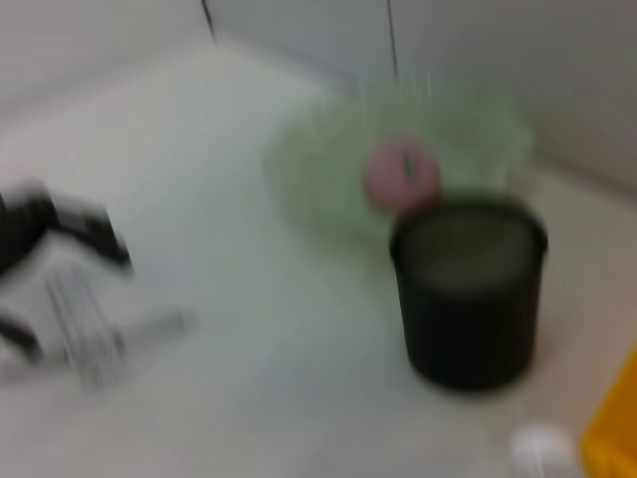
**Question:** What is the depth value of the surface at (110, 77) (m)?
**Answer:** 0.841

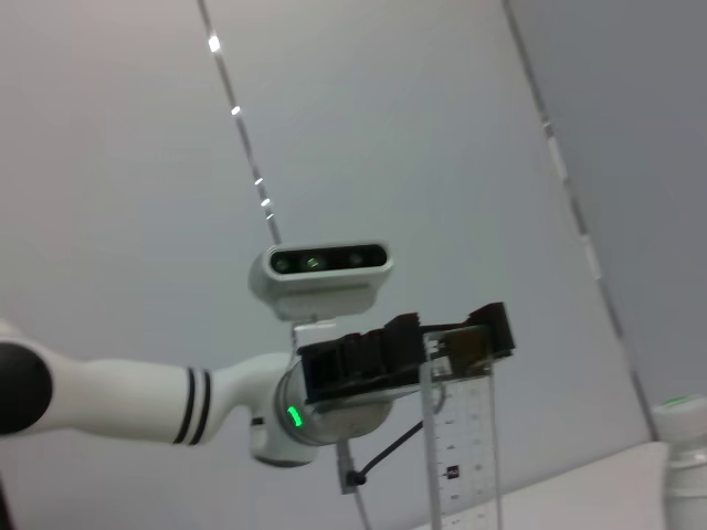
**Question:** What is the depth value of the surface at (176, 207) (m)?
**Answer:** 0.843

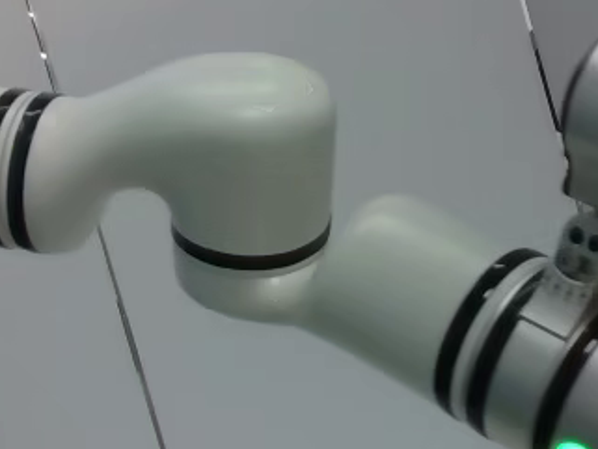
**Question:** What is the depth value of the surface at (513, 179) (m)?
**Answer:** 0.955

